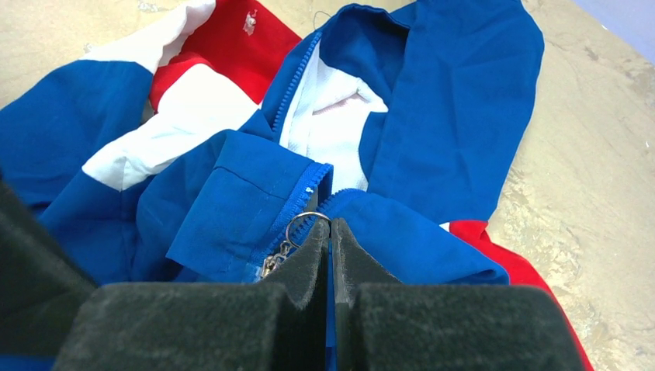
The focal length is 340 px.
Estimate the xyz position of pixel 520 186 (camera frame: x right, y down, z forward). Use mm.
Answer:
(196, 1, 336)

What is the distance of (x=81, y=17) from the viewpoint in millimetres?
309

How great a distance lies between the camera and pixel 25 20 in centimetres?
29.7

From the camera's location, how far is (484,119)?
320mm

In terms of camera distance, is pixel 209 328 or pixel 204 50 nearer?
pixel 209 328

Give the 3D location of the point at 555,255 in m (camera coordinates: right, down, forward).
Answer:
(0.219, 0.068, 0.315)

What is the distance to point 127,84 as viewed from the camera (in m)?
0.227

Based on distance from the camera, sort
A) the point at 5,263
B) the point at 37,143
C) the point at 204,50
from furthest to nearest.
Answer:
the point at 204,50, the point at 37,143, the point at 5,263

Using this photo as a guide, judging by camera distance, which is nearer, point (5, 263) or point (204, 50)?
point (5, 263)

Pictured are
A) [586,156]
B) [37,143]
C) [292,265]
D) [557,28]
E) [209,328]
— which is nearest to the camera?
[209,328]

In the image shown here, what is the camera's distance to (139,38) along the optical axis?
0.247 m

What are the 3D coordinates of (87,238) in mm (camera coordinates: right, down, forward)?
(-155, 34, 218)

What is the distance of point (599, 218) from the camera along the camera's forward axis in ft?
1.121

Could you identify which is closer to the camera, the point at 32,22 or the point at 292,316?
the point at 292,316

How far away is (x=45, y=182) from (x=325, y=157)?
8.06 inches

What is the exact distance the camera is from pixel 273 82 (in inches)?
11.22

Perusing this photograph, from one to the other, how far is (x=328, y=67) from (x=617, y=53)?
416 mm

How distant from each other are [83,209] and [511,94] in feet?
1.228

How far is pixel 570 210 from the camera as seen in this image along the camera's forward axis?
338 millimetres

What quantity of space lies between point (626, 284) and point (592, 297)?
46 mm

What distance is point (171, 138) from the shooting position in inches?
8.61

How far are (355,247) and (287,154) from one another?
7.8cm

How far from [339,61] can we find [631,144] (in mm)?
362
